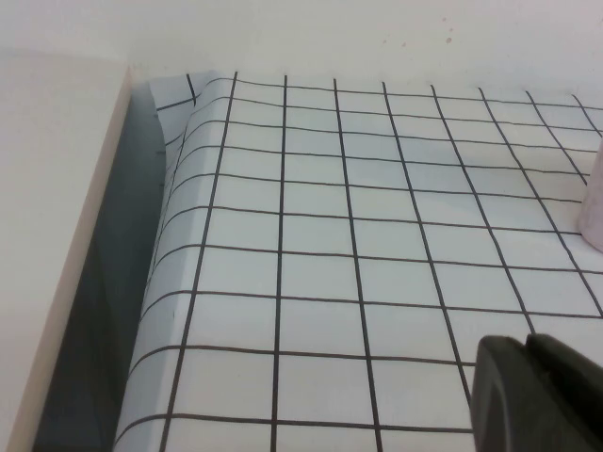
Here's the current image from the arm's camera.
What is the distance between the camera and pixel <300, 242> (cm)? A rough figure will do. 38 centimetres.
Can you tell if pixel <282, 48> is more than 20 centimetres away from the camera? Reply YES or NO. YES.
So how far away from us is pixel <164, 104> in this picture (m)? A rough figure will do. 0.59 metres.
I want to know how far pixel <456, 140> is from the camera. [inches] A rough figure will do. 20 inches.
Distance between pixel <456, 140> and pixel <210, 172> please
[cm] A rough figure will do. 23 centimetres.
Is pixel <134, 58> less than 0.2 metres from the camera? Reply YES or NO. NO.
